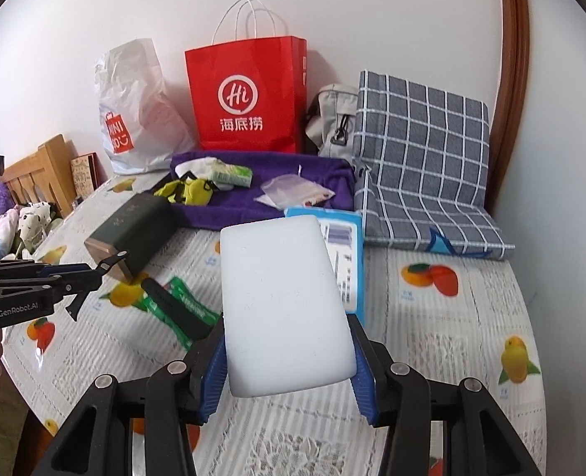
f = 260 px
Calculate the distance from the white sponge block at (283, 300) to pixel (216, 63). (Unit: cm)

approximately 50.2 cm

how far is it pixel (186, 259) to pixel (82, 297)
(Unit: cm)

approximately 16.3 cm

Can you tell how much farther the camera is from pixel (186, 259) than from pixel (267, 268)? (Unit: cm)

approximately 20.9 cm

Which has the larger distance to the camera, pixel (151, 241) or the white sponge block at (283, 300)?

pixel (151, 241)

